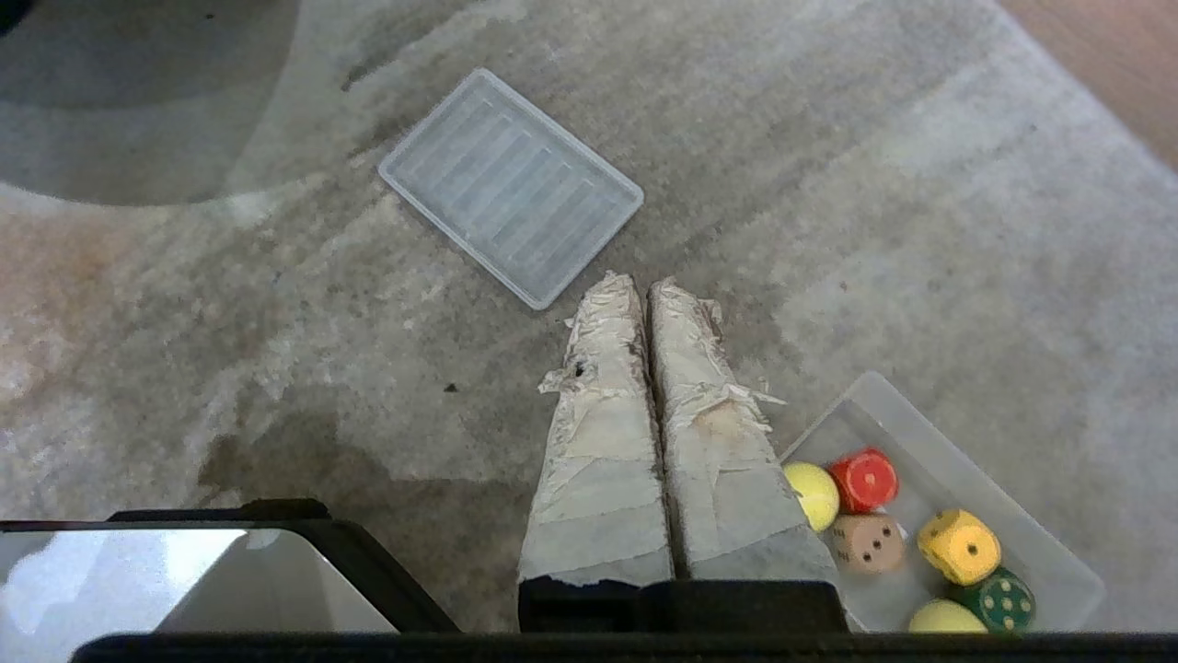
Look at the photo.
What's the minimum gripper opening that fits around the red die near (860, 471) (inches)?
2.2
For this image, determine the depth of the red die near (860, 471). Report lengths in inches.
21.4
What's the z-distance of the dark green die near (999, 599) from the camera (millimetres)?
512
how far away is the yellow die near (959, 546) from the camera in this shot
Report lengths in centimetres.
52.5
